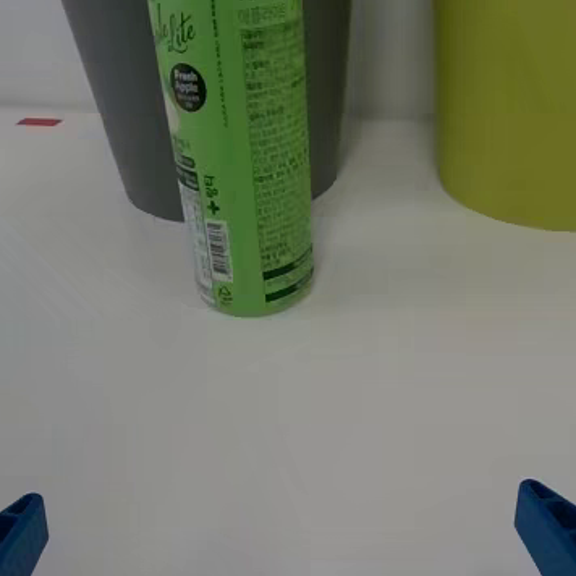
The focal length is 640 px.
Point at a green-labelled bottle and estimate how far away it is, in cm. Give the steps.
Position in the image: (235, 110)
Edges: (157, 66), (305, 50)
Span in pixels = sqrt((305 - 157)^2 + (66 - 50)^2) = 149 px
Physical span: about 6.2 cm
Depth = focal length * physical span / span in pixels = 640 * 6.2 / 149 = 26.6 cm
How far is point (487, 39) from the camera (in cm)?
33.3
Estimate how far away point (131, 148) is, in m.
0.396
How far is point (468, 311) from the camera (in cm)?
31.7
